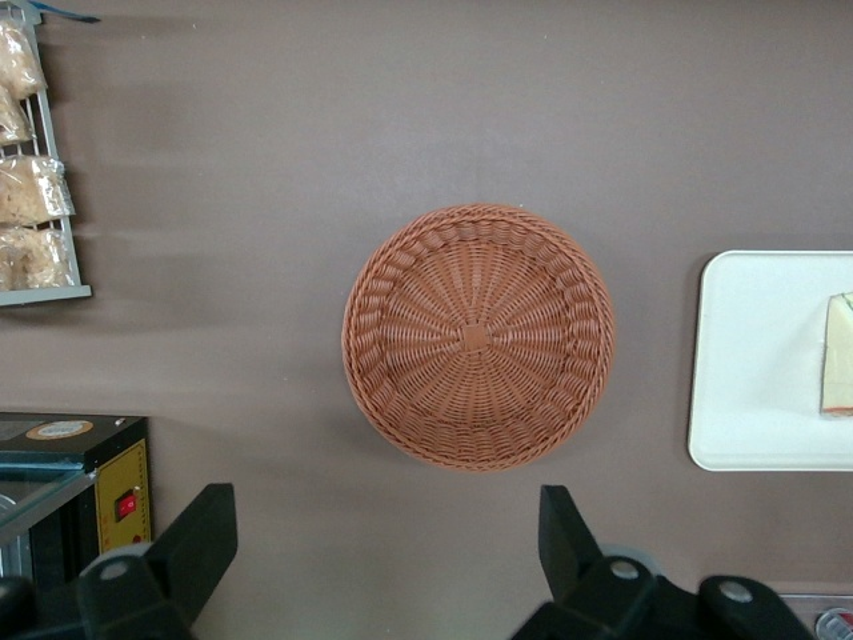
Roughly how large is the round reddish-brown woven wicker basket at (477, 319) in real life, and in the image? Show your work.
Actual size ≈ 29.0 cm
Edges: (344, 317), (611, 355)
Apparent size = √((611 − 344)² + (355 − 317)²) = 270 px
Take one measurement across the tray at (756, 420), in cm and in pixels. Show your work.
Actual size ≈ 26.6 cm
Edges: (771, 251), (771, 470)
Apparent size = 470 − 251 = 219 px
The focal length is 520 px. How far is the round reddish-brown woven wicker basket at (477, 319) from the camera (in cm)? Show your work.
Depth = focal length × actual size ÷ apparent size = 520 × 29.0 ÷ 270 = 55.9 cm
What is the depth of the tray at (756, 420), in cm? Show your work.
Depth = focal length × actual size ÷ apparent size = 520 × 26.6 ÷ 219 = 63.2 cm
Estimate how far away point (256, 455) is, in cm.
63.3
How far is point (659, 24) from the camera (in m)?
0.562
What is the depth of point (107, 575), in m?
0.102
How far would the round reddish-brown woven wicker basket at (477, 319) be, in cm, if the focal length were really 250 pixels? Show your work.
Depth = focal length × actual size ÷ apparent size = 250 × 29.0 ÷ 270 = 26.9 cm
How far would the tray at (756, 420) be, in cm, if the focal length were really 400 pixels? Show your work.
Depth = focal length × actual size ÷ apparent size = 400 × 26.6 ÷ 219 = 48.6 cm
